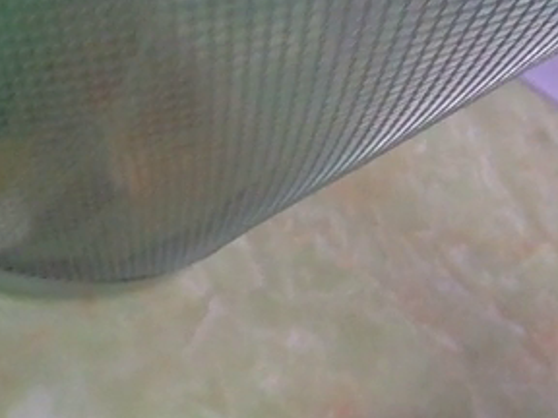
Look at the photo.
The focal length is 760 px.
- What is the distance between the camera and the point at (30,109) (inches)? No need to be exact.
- 6 in.
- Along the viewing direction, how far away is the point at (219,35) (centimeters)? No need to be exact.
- 14 cm.
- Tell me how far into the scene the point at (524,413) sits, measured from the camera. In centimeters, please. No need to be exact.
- 40 cm.
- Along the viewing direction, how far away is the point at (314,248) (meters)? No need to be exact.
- 0.35 m.
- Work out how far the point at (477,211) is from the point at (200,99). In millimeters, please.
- 331 mm.
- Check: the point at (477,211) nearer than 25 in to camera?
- Yes.
